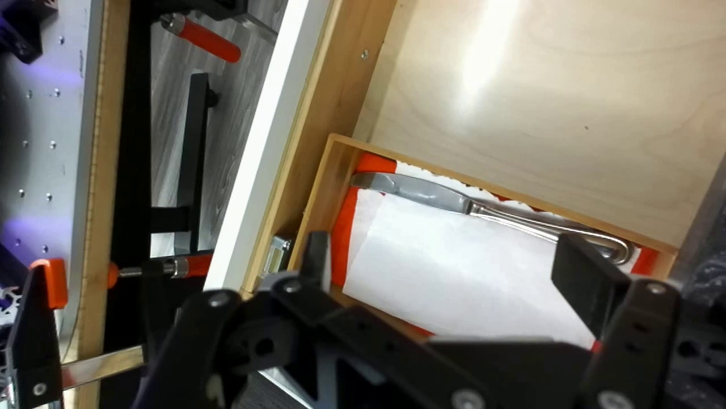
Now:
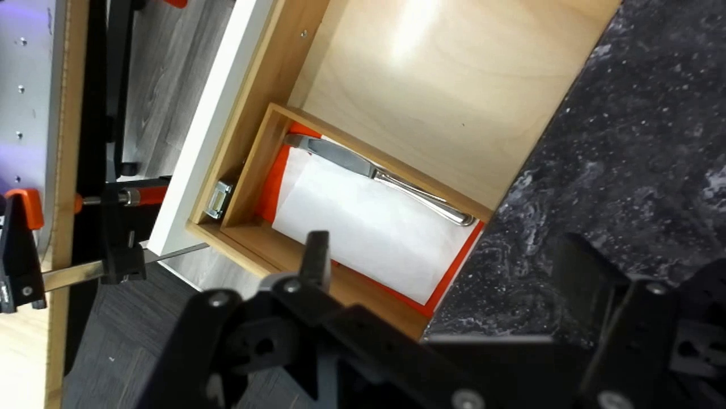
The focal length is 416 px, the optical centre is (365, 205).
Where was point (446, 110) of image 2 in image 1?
[559, 114]
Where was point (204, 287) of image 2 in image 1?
[279, 378]
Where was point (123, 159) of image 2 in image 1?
[199, 247]
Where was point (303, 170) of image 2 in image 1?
[376, 215]
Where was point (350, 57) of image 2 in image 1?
[422, 74]
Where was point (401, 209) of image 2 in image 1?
[515, 252]
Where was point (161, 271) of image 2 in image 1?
hidden
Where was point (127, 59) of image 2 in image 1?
[202, 151]
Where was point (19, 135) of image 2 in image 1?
[49, 197]
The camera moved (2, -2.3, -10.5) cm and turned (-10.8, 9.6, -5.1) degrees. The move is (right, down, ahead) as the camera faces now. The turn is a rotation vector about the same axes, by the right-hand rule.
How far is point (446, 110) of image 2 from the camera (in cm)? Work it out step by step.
Match in image 1: (559, 114)
Lens distortion: small
Corrected for the turn = (559, 114) rotated by (10.8, -9.6, 5.1) degrees = (498, 51)
Parallax in y = 51 - 110 = -59 px
Pixels from centre = 51 - 205 = -154 px
Depth = (focal length * move down - pixels from centre * move ahead) / parallax = (416 * (-2.3) - (-154) * (-10.5)) / (-59) = (-956.8 - 1617) / (-59) = -2573.8 / (-59) = 43.6 cm
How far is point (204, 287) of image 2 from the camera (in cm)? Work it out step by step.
Match in image 1: (279, 378)
Lens distortion: small
Corrected for the turn = (279, 378) rotated by (10.8, -9.6, 5.1) degrees = (198, 287)
Parallax in x = 198 - 204 = -6 px, too small to triangulate
Depth by eye ~ 146.3 cm
